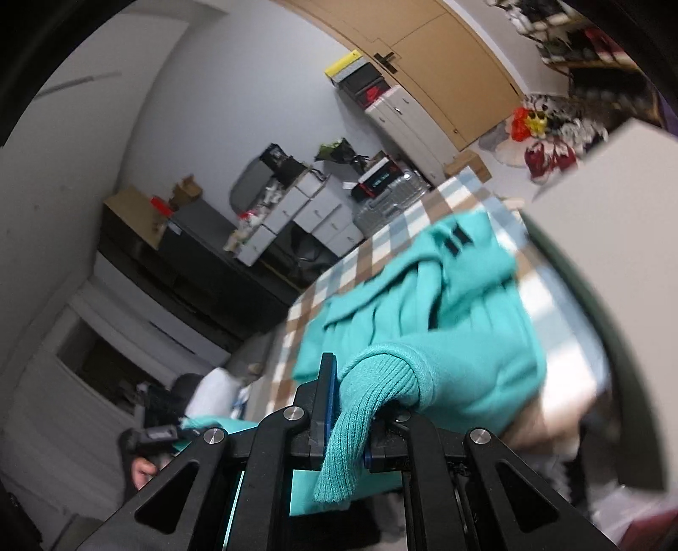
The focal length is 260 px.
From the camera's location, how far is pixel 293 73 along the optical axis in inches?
53.87

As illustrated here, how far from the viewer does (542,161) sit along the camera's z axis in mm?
796

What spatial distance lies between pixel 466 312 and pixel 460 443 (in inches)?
9.71

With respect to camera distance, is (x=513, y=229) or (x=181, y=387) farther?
(x=181, y=387)

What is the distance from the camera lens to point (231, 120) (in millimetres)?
1589

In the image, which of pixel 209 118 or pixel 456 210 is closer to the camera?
pixel 456 210

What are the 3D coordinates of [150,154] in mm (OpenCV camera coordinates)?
(-1898, -1331, 1696)

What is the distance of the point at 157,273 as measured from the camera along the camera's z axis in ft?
6.840

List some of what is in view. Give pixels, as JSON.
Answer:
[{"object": "wooden door", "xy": [440, 63]}]

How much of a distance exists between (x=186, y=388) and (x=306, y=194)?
147.8 cm

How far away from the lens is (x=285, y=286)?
7.459 feet

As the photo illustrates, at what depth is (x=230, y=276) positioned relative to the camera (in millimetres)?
2007

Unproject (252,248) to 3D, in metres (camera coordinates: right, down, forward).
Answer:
(-0.715, -0.333, 1.830)

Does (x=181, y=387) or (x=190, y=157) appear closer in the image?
(x=181, y=387)

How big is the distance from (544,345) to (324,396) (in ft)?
0.885

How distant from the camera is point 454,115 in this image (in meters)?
1.494

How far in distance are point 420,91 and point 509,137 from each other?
0.708 meters

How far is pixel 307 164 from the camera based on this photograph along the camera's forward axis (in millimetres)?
1833
